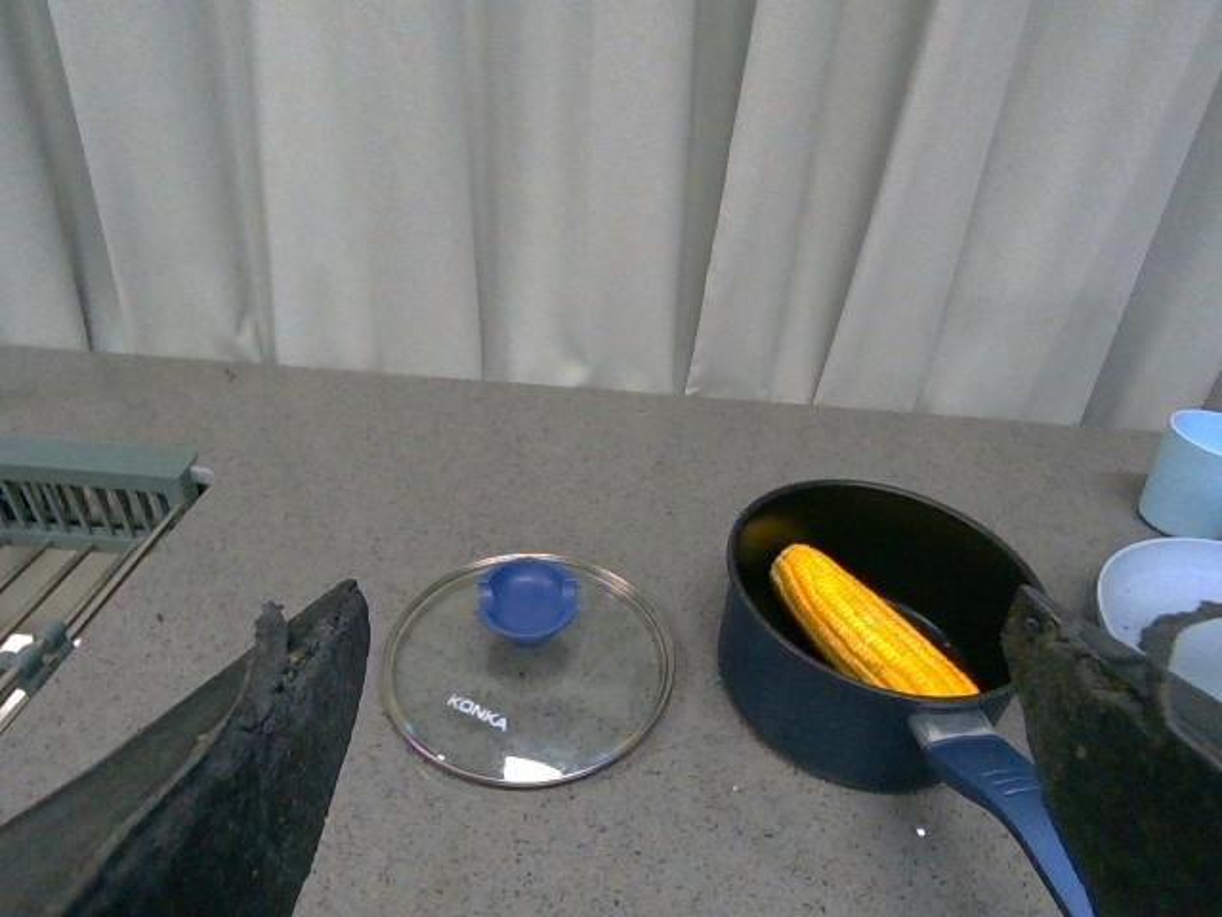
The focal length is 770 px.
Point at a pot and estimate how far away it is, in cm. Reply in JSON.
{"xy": [944, 572], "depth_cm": 46.2}
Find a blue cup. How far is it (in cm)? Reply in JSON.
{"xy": [1180, 497], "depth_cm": 58.2}
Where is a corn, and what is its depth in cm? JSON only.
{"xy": [850, 625], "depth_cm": 40.4}
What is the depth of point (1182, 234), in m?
0.647
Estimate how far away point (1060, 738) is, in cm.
8.7
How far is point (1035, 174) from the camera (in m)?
0.612
